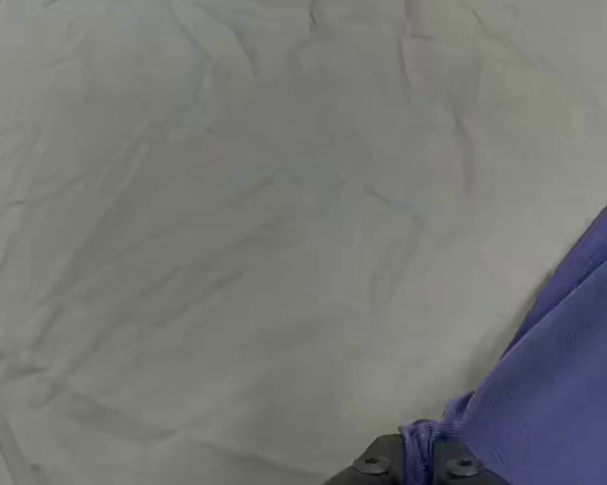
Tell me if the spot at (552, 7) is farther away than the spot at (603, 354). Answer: yes
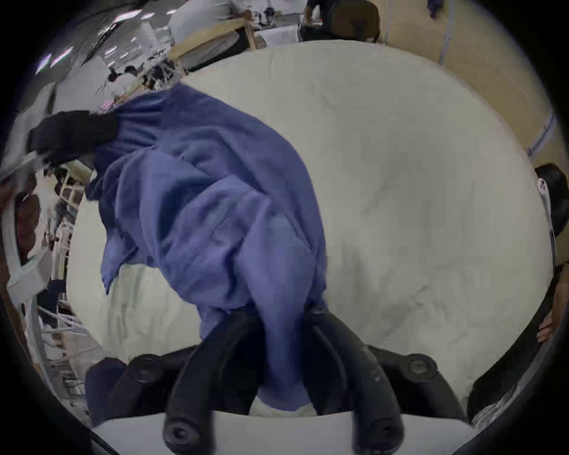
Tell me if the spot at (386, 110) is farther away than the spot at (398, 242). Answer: yes
